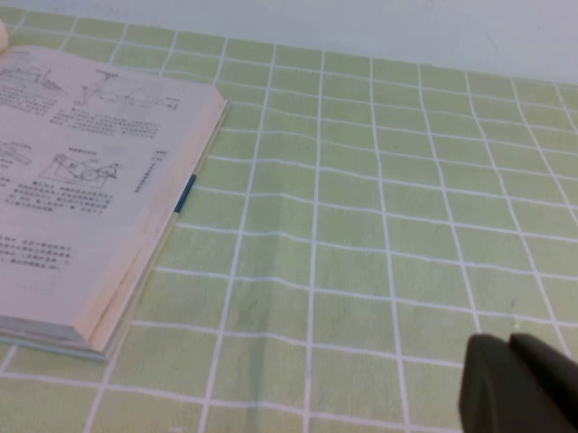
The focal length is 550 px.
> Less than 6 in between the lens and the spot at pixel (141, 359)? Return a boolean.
False
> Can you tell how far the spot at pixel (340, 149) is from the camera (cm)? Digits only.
43.4
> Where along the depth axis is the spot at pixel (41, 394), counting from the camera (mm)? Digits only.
251
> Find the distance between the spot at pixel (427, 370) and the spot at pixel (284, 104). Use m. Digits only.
0.272
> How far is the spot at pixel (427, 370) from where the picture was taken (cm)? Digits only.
28.9
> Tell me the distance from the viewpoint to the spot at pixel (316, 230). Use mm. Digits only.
359
